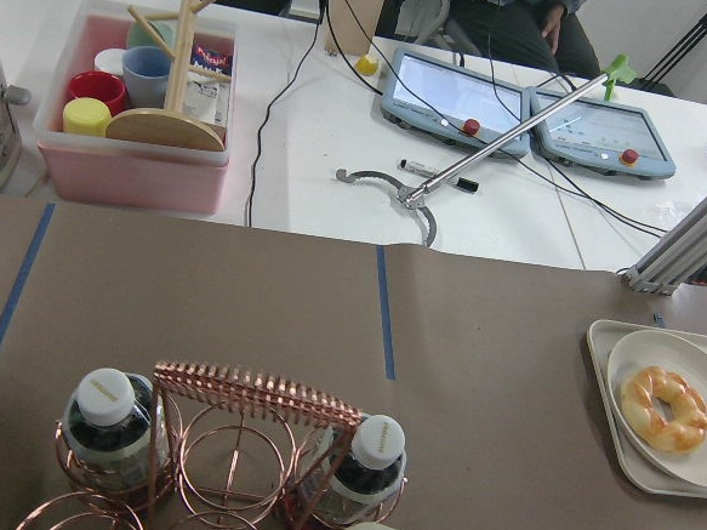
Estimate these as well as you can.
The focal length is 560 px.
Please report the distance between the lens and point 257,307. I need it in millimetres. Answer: About 635 mm from the camera.
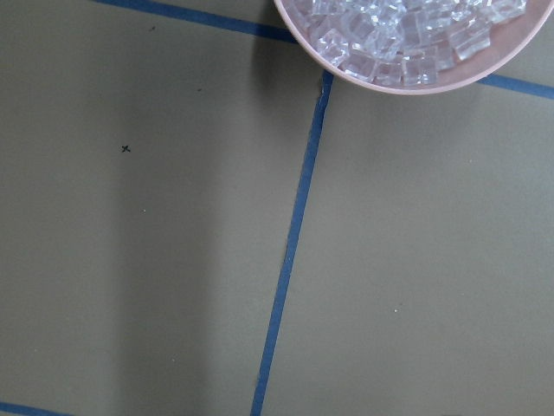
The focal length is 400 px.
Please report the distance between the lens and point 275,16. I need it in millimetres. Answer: About 351 mm from the camera.
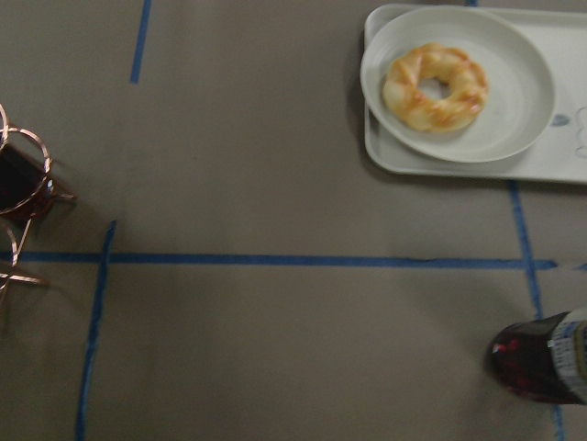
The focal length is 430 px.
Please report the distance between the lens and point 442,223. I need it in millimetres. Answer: About 415 mm from the camera.
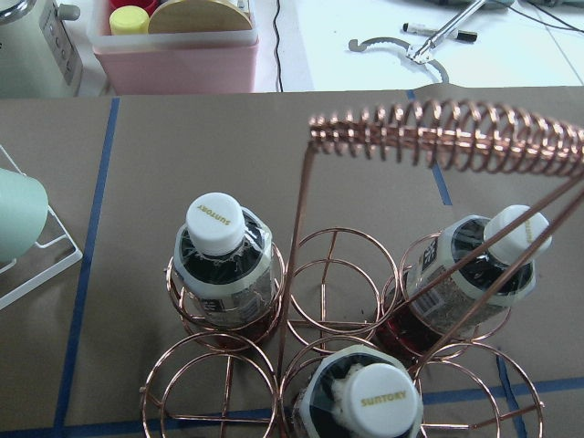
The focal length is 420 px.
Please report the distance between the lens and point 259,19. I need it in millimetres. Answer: About 830 mm from the camera.
